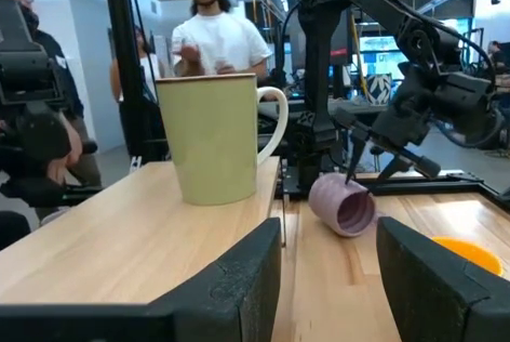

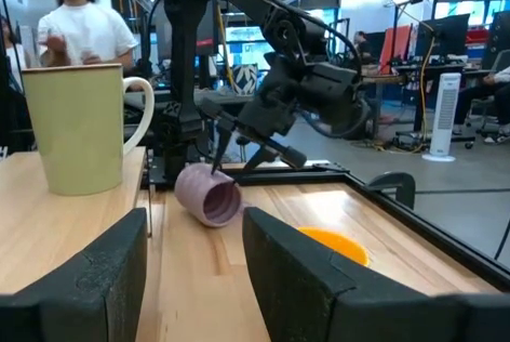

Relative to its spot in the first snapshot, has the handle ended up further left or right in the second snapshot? Left.
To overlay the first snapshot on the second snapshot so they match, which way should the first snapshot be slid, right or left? Left.
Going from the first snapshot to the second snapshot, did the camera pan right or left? Right.
